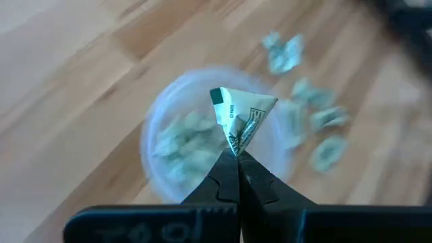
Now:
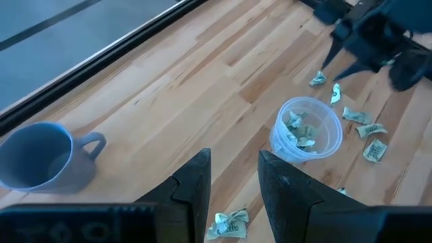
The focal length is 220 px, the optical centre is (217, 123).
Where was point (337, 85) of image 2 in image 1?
[294, 39]
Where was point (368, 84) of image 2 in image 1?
[335, 45]
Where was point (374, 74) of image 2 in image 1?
[344, 30]
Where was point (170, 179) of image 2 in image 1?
on the gripper
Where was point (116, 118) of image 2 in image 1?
out of view
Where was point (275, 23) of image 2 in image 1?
out of view
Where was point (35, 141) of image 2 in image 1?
out of view
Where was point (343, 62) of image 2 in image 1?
[308, 2]
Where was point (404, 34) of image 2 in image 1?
moved
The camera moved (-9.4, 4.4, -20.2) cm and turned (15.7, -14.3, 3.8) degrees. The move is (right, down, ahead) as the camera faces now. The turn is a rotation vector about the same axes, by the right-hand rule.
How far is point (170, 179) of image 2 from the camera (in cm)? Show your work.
In image 1: it moves with the camera, so can't triangulate
Depth ≈ 7.3 cm
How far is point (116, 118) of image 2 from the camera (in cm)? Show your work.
In image 1: out of view, so can't triangulate
Depth ≈ 40.2 cm
